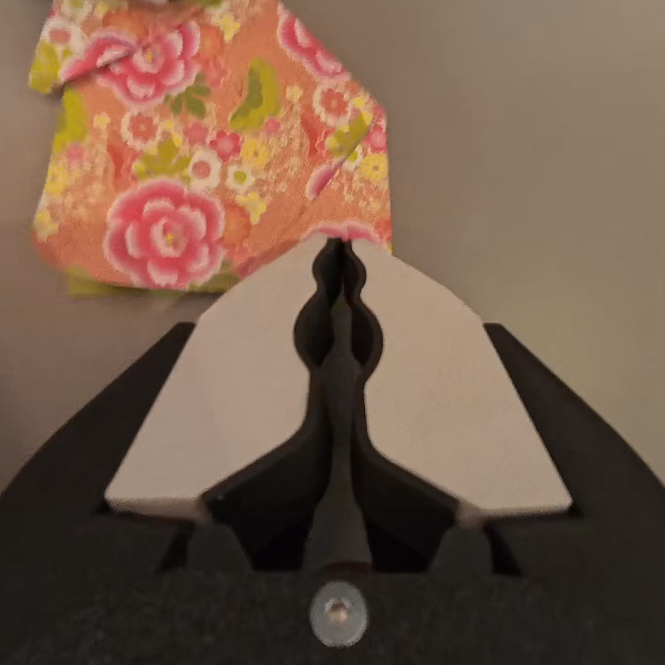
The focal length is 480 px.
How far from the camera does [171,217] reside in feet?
0.460

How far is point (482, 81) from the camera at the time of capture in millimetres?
146

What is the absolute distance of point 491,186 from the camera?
14.7 centimetres

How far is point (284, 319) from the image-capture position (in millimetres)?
95

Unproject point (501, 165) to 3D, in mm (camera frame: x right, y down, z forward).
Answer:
(54, -55, 147)

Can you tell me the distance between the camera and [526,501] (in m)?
0.066

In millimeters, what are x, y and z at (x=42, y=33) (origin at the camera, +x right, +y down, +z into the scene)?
(-88, -92, 139)

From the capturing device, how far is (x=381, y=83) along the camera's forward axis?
0.145 meters

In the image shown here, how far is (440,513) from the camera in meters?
0.069

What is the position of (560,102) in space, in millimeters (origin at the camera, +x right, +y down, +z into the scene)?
(75, -76, 147)

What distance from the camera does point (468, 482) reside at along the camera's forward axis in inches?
2.69

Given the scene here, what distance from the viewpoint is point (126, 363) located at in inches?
5.66
